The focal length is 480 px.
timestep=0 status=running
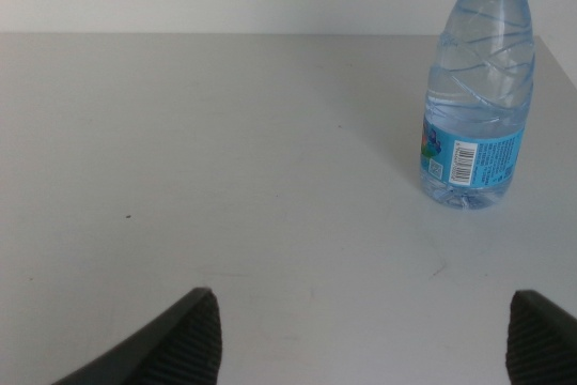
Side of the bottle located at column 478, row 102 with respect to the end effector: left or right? right
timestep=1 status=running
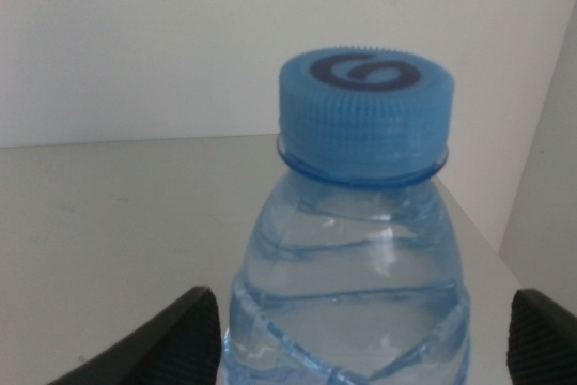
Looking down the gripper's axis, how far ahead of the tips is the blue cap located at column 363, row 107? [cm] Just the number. 29.8
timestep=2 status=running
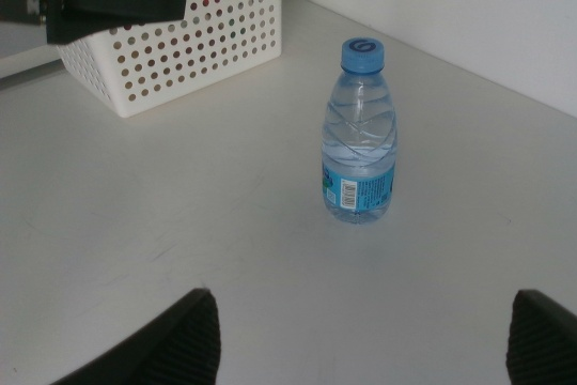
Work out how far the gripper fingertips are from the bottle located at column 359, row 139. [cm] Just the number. 28.1
